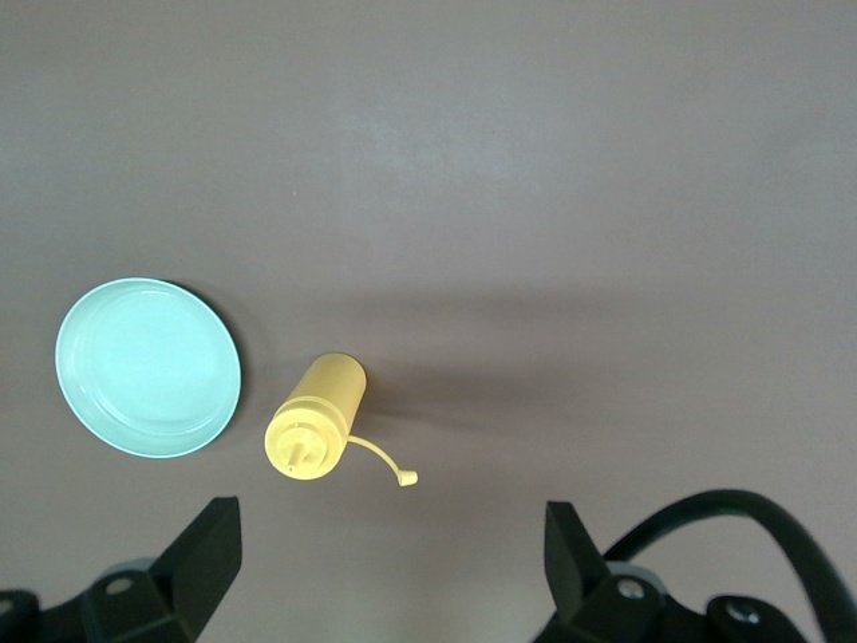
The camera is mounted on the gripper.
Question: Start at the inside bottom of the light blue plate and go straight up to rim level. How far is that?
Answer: 18 mm

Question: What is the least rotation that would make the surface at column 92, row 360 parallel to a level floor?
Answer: 16°

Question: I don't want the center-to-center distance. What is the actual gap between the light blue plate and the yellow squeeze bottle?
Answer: 88 mm

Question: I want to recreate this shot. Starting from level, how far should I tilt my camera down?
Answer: 78°

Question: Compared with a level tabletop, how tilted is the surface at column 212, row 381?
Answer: 11°

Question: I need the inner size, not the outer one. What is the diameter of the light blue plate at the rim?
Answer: 183 mm

